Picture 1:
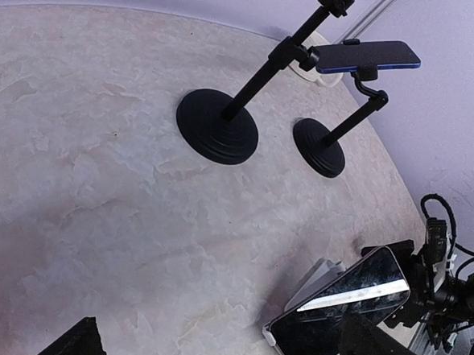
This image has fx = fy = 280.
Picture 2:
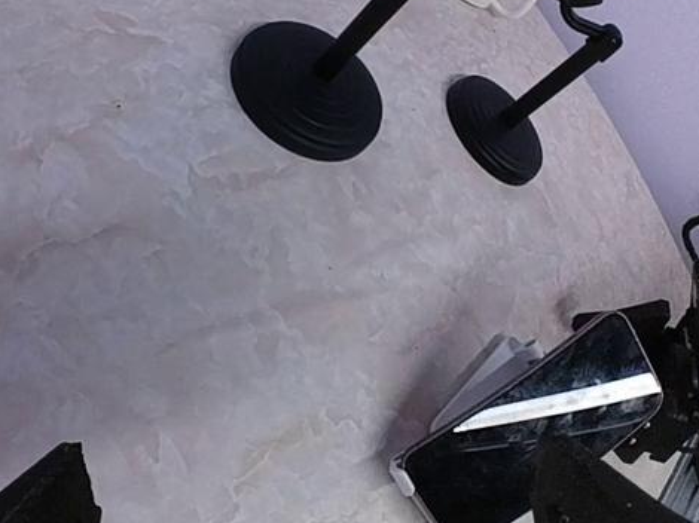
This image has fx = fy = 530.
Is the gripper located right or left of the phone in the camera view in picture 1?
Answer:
Left
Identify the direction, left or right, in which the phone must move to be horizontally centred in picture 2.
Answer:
Left
